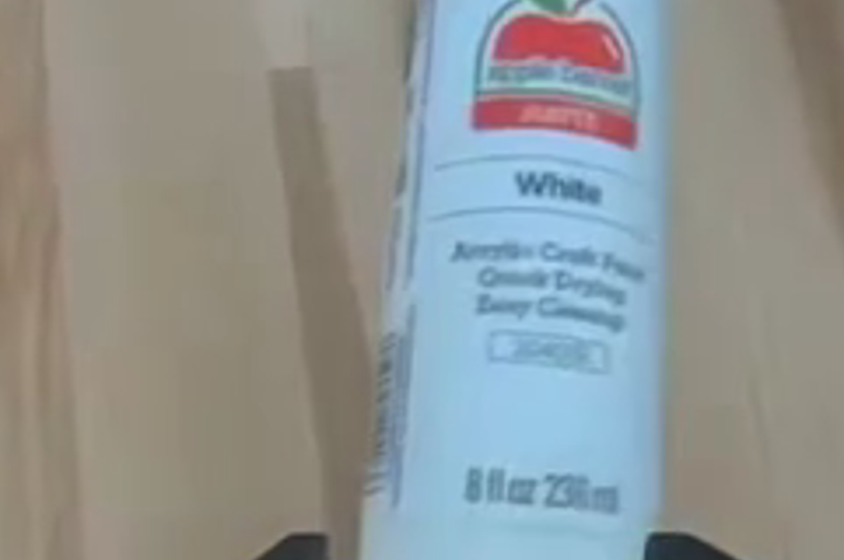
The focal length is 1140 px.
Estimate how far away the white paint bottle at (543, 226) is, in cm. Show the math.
Real span ≈ 4.6 cm
Opposite edges: (393, 212), (665, 238)
Apparent span = √((665 − 393)² + (238 − 212)²) = 273 px
Distance = focal length × real span / apparent span = 1140 × 4.6 / 273 = 19.2 cm
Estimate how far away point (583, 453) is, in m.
0.174
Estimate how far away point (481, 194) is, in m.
0.184
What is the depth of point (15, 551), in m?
0.201
